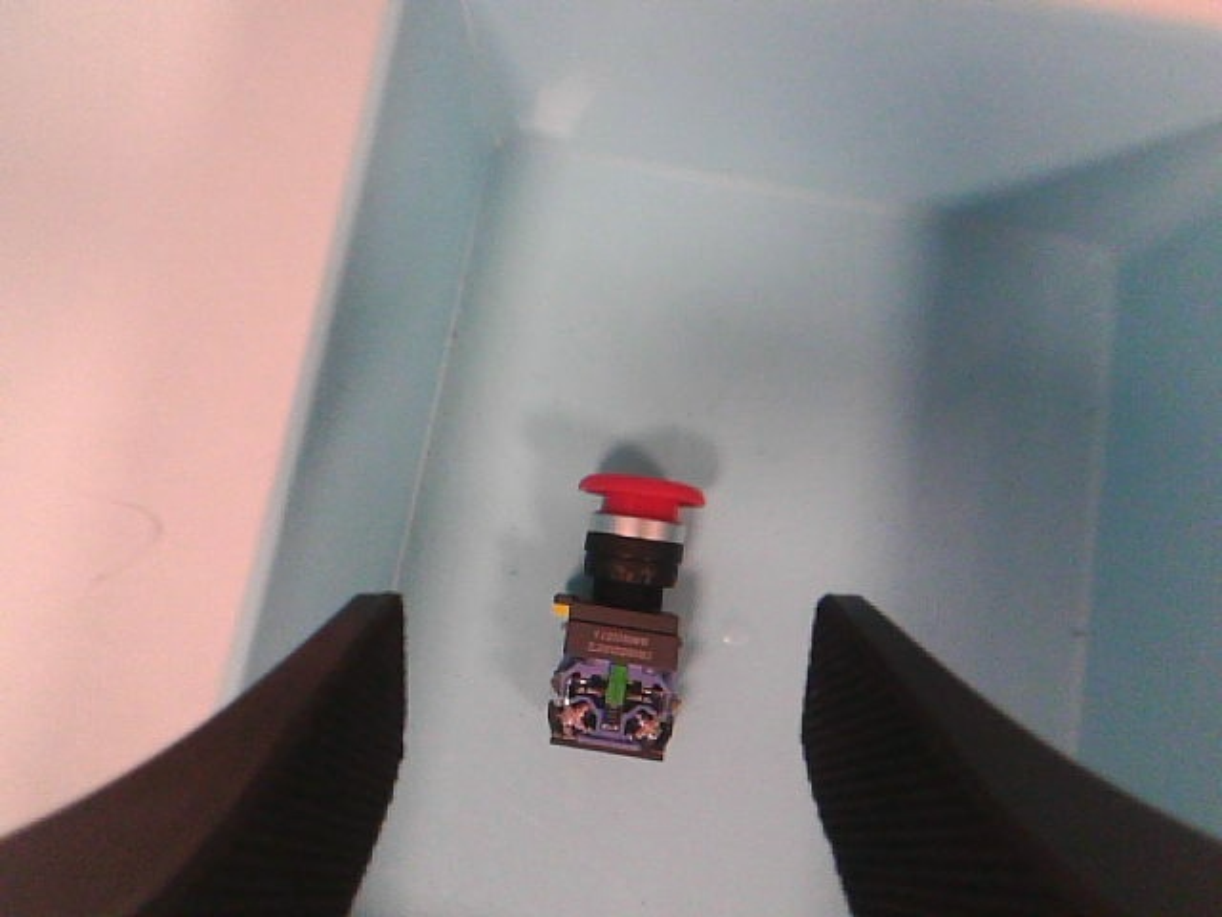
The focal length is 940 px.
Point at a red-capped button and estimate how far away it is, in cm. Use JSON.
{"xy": [631, 495], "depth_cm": 27.6}
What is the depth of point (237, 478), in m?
0.31
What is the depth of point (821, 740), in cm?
10.8
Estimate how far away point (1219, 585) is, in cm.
24.6
